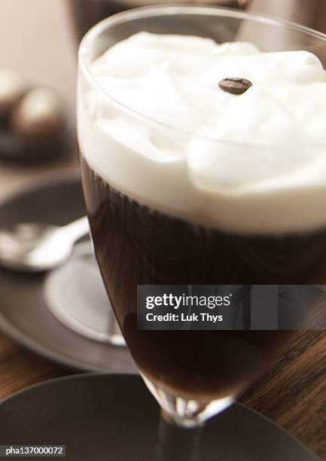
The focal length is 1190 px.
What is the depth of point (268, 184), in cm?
36.9
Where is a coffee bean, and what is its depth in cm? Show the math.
Position in the image: (235, 85)
Endpoints: (218, 84), (251, 85)
Size in pixels = √((251 − 218)² + (85 − 84)²) = 33 px
Physical size ≈ 1.1 cm
Distance = focal length × physical size / size in pixels = 1190 × 1.1 / 33 = 39.7 cm
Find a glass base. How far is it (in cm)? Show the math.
Position in the image: (82, 298)
Endpoints: (65, 263), (103, 341)
Size in pixels = √((103 − 65)² + (341 − 263)²) = 87 px
Physical size ≈ 4.0 cm
Distance = focal length × physical size / size in pixels = 1190 × 4.0 / 87 = 54.7 cm
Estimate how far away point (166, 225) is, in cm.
38.3
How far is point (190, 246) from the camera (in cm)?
38.4
